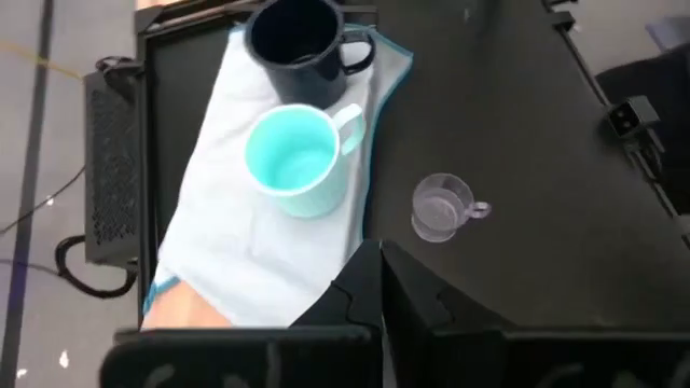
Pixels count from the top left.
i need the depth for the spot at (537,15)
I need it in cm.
61.0cm
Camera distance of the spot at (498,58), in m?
0.588m
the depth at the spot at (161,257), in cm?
37.5cm
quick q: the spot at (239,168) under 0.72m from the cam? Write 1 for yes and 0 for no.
1
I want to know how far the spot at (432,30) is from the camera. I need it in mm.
628mm
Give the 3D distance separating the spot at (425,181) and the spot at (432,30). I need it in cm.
30.2cm
